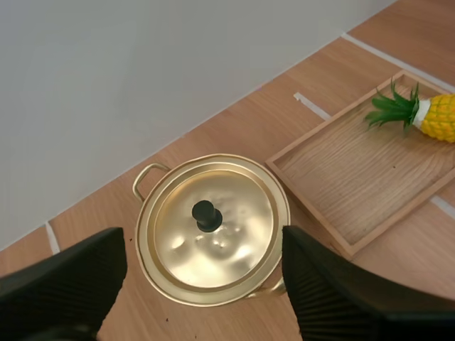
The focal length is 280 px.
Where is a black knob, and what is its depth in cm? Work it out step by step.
Location: (207, 215)
Edge pixels: (199, 201), (214, 230)
Apparent span = sqrt((214 - 199)^2 + (230 - 201)^2) = 33 px
Actual span: about 3.4 cm
Distance = focal length * actual span / apparent span = 280 * 3.4 / 33 = 28.8 cm
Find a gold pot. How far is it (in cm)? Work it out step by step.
Location: (214, 229)
Edge pixels: (209, 155), (216, 305)
Apparent span = sqrt((216 - 209)^2 + (305 - 155)^2) = 150 px
Actual span: about 16.7 cm
Distance = focal length * actual span / apparent span = 280 * 16.7 / 150 = 31.2 cm
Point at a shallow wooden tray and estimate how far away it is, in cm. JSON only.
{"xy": [341, 178], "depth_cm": 36.0}
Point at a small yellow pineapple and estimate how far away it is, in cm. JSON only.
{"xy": [426, 114], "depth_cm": 33.0}
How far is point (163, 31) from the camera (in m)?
0.34
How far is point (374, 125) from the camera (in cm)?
39.2
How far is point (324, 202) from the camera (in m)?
0.35
